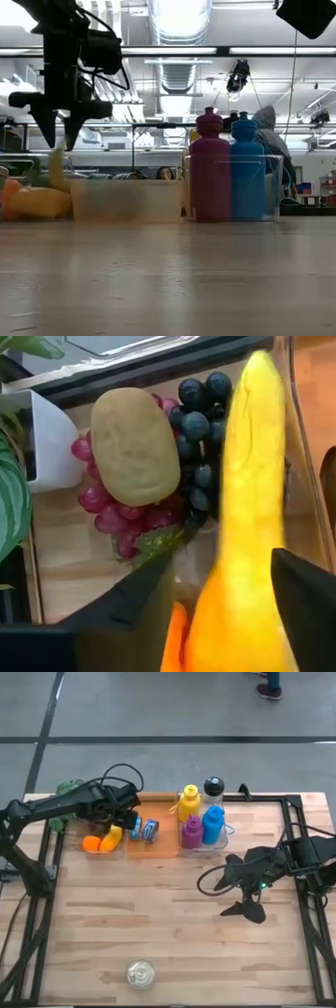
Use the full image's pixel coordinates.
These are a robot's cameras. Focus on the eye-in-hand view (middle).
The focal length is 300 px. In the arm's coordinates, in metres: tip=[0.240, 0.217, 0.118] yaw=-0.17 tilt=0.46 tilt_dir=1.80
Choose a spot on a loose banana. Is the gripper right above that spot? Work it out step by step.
Loose banana: pixel (246, 522)
Spot straight below the gripper: (236, 548)
Error right in the image ≈ 0.006 m
Error up in the image ≈ 0.014 m
Image right, in the arm's axes = (cos(yaw), sin(yaw)) = (cos(-0.17), sin(-0.17)) = (0.986, -0.169)
Image up, in the arm's axes = (-sin(yaw), cos(yaw)) = (0.169, 0.986)
Move = error right × image right + error up × image up = 0.006 × (0.986, -0.169) + 0.014 × (0.169, 0.986) = (0.008, 0.013) m
Target = tip + move = (0.240, 0.217) + (0.008, 0.013) = (0.248, 0.230) m
Length of the move = √(0.008² + 0.013²) = 0.015 m
Lined up (within 0.02 m)? 0.015 < 0.02, so yes
